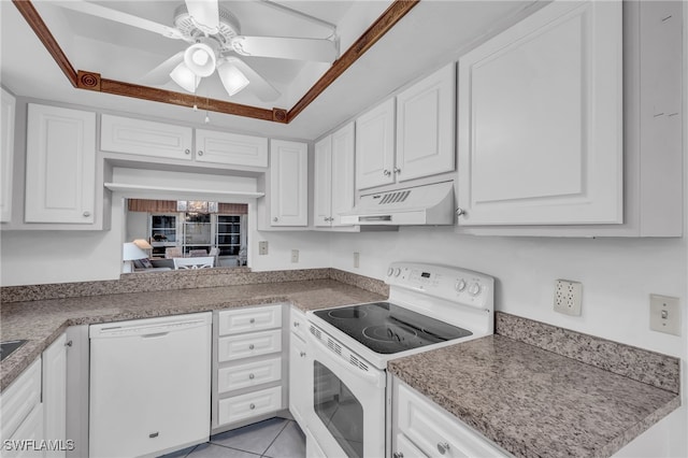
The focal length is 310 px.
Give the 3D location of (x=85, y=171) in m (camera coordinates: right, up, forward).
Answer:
(-1.59, 0.35, 1.94)

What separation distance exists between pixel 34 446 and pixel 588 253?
233 cm

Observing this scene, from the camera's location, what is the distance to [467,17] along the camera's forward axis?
117 cm

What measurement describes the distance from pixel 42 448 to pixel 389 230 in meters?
2.07

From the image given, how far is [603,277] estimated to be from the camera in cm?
111

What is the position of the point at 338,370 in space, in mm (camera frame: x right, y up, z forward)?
(-28, -665, 1479)

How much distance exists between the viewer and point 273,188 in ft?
8.19

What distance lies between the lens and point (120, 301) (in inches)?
80.1

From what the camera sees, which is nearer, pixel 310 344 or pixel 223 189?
pixel 310 344

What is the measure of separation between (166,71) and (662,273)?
6.78 feet

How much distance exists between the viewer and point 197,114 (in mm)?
2107

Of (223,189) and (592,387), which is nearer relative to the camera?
(592,387)

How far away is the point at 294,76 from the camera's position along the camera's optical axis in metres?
2.27

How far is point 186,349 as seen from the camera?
192 cm

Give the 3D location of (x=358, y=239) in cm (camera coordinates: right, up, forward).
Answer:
(12, -8, 259)

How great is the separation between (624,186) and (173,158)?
7.83ft

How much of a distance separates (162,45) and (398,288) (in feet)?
6.92

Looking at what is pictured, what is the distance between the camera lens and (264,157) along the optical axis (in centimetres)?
248

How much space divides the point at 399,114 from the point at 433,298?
3.26 ft

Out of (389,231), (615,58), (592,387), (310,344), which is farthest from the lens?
(389,231)

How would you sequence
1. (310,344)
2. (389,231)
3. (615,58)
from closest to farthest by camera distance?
(615,58) → (310,344) → (389,231)

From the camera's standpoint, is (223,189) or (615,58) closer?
(615,58)

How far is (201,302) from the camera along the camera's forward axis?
6.63ft
